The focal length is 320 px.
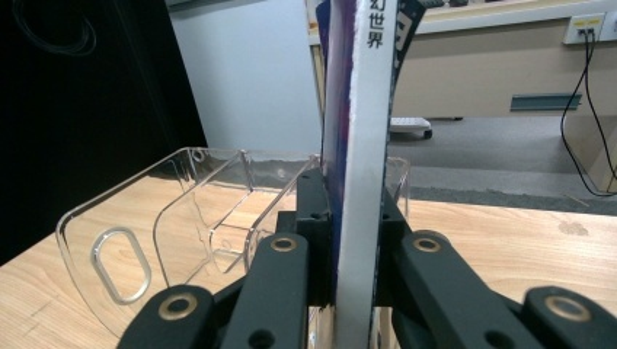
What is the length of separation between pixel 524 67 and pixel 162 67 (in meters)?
1.565

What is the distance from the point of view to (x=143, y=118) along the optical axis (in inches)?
63.08

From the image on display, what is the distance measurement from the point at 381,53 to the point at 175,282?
0.788ft

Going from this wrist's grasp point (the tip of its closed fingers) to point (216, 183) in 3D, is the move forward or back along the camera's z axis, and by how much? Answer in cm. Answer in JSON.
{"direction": "forward", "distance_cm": 16.6}

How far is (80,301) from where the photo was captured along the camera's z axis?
358 millimetres

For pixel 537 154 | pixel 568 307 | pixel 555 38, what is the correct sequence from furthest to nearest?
pixel 537 154, pixel 555 38, pixel 568 307

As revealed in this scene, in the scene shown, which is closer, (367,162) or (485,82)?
(367,162)

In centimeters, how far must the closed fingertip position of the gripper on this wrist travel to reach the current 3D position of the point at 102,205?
23.9

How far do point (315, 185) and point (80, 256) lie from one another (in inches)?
9.75

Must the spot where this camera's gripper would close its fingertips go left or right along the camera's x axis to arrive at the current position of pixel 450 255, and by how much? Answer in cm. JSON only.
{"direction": "right", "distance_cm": 2.2}

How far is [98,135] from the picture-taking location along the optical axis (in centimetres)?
145.6

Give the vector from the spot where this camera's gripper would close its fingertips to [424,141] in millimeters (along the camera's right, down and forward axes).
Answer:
(694, -202, 1796)

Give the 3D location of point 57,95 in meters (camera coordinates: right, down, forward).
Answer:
(-1.034, -0.326, 1.296)

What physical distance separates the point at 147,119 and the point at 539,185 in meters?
1.881

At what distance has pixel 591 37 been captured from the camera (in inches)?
41.79

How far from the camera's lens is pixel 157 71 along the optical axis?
1515 mm

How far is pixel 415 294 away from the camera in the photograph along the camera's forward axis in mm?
63

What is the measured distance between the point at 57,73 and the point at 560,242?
167.6cm

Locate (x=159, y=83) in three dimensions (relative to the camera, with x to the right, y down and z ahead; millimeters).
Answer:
(-724, -442, 1535)

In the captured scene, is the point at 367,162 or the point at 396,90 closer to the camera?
the point at 367,162

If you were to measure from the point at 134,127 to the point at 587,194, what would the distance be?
2.088m

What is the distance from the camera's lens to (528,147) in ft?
5.476

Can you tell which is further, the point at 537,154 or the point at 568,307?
the point at 537,154

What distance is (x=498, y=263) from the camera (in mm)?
318

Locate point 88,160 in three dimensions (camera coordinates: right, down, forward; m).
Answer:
(-1.004, -0.061, 1.435)

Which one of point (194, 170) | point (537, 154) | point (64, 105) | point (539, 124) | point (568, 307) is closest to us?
point (568, 307)

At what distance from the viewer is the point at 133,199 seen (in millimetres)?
291
